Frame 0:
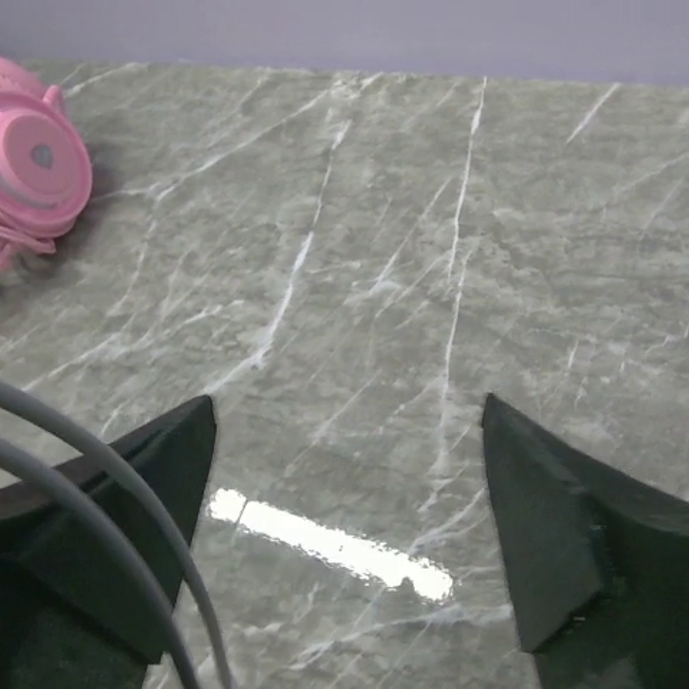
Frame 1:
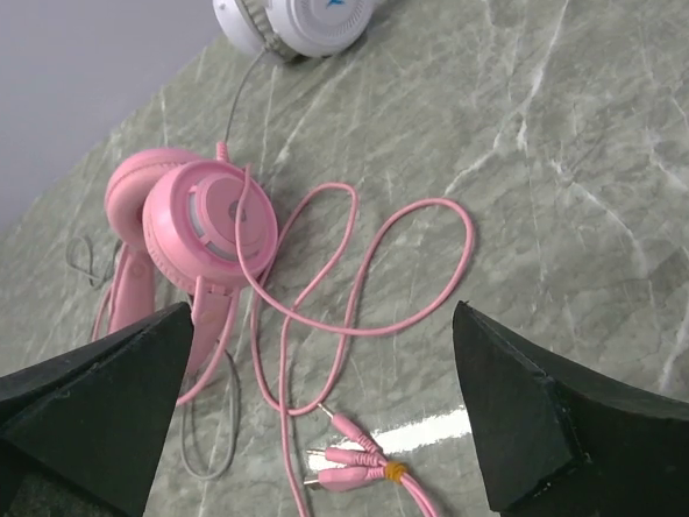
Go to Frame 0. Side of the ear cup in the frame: left.
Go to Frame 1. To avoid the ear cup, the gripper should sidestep right.
